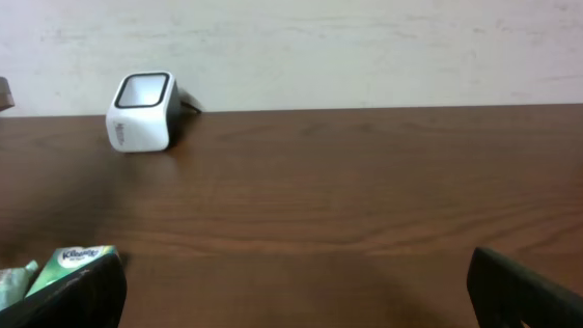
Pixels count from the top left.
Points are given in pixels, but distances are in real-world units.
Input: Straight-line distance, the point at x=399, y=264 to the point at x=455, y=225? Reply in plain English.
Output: Roughly 0.083 m.
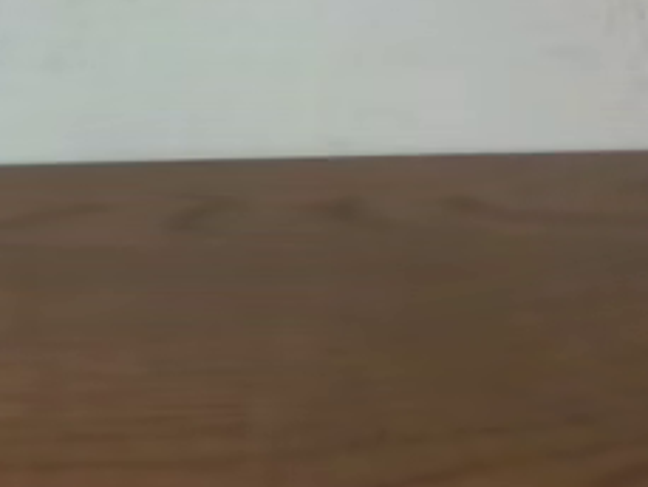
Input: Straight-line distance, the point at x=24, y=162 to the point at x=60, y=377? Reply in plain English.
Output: Roughly 0.239 m.
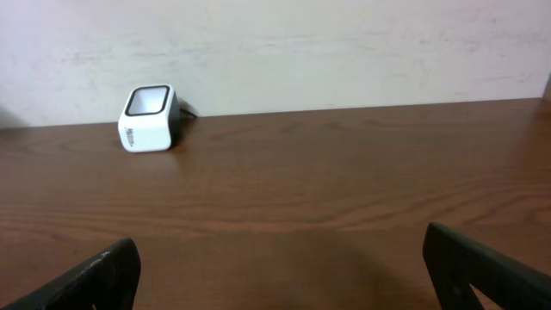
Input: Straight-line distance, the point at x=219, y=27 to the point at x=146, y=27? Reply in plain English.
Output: Roughly 0.140 m.
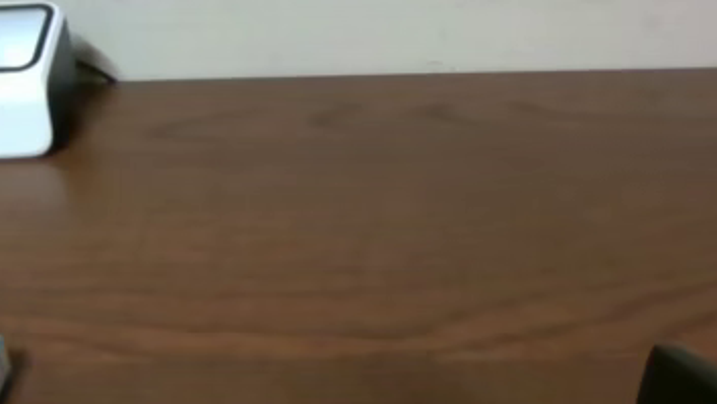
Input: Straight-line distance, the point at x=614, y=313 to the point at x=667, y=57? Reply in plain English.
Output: Roughly 0.344 m.
